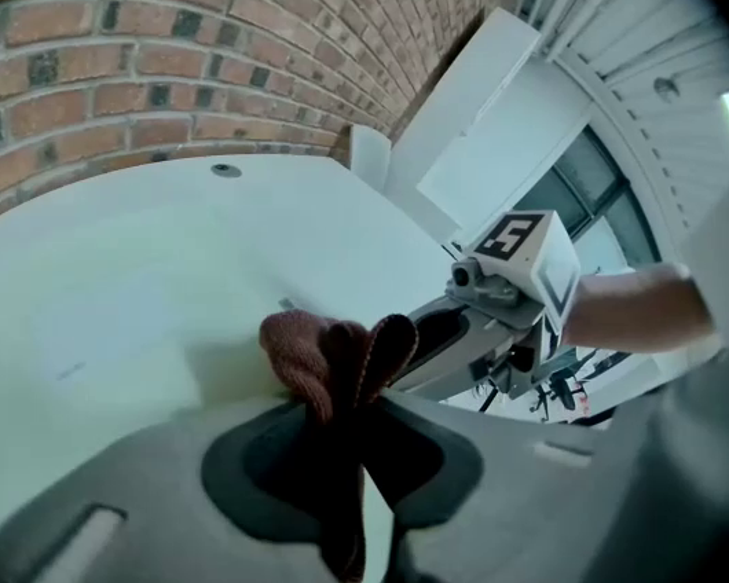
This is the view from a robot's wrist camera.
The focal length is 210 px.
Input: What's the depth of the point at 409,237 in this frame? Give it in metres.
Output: Approximately 0.568 m.
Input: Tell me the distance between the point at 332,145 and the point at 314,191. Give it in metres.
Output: Approximately 0.412 m.
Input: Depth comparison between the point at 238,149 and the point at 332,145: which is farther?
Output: The point at 332,145.
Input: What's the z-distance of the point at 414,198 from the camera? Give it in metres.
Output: Approximately 1.132 m.
